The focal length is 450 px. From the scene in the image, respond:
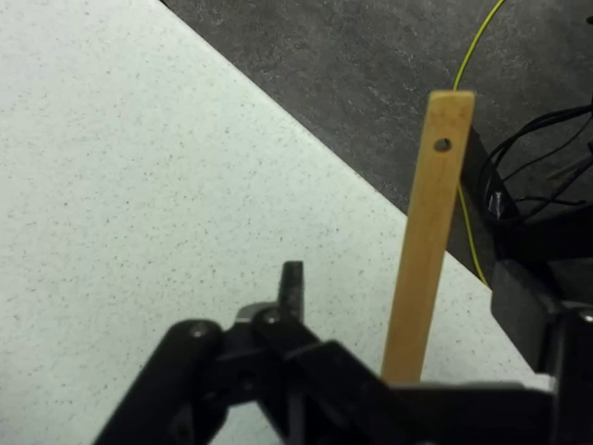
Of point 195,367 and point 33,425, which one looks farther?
point 33,425

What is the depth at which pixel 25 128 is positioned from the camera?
0.329 metres

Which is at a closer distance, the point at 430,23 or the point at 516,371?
the point at 516,371

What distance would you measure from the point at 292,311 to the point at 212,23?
3.996 feet

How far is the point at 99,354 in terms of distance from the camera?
0.982ft

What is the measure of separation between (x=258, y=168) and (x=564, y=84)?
1.029m

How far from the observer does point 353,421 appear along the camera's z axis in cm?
7.8

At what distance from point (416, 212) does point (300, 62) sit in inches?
43.08

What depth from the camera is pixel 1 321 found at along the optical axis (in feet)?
1.025

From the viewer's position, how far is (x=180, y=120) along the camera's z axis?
1.025ft

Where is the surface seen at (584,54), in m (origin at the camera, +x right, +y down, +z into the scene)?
(0.675, -0.396, 1.043)

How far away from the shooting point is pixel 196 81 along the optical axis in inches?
12.37

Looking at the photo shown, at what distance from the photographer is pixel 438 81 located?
1.091 meters

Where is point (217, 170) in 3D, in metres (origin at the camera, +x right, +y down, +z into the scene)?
(-0.053, -0.034, 0.304)

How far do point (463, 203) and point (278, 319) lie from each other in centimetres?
96.6

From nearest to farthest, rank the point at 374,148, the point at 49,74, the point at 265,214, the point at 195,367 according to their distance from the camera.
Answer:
the point at 195,367 < the point at 265,214 < the point at 49,74 < the point at 374,148

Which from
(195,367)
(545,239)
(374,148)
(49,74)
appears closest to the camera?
(195,367)

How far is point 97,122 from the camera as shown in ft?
1.054

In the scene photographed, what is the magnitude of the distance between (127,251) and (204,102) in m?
0.113

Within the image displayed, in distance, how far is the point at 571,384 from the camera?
0.279ft

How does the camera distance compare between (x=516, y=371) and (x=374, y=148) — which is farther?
(x=374, y=148)

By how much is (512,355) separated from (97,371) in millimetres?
256

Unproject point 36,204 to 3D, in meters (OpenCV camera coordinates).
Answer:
(-0.179, -0.012, 0.320)
